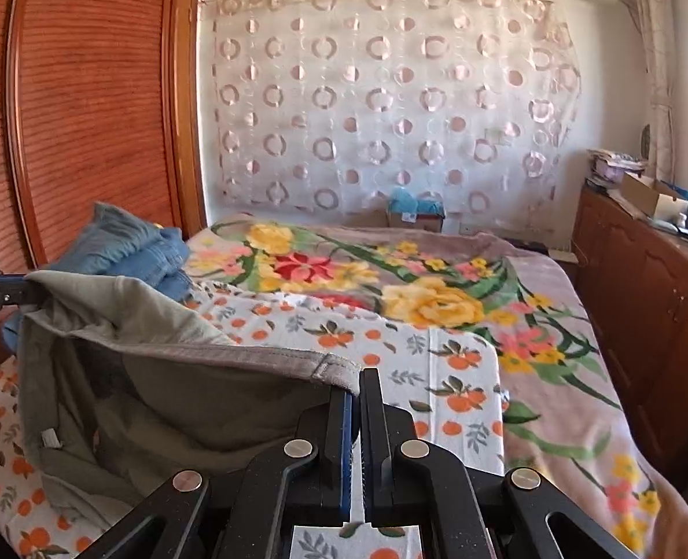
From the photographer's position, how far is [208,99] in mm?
2039

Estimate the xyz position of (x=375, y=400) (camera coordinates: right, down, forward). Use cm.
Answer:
(0.9, 3.7, 10.5)

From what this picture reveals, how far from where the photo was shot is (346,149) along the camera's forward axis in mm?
2025

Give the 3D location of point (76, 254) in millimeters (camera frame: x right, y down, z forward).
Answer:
(-375, -38, 396)

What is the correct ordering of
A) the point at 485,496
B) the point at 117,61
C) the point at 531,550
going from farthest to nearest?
the point at 117,61
the point at 485,496
the point at 531,550

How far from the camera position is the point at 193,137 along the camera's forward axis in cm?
200.0

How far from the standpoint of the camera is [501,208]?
1928 mm

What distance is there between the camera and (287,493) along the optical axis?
2.61 inches

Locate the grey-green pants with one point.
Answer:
[171, 403]

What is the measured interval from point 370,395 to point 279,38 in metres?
2.290

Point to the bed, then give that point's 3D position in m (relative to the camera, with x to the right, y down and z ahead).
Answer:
(559, 372), at (0.507, 0.219, 0.712)

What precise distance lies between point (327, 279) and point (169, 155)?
83.3cm

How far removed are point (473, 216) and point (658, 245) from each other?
113.5 cm

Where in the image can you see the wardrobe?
(84, 85)

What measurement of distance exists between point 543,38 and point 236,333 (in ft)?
7.021

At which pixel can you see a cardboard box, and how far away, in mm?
(418, 213), 1929 mm

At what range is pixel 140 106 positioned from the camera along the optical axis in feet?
3.404

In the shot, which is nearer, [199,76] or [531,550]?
[531,550]

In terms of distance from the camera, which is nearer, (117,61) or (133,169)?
(117,61)

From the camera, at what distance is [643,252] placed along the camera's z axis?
109.9 cm

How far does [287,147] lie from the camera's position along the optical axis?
6.863 ft
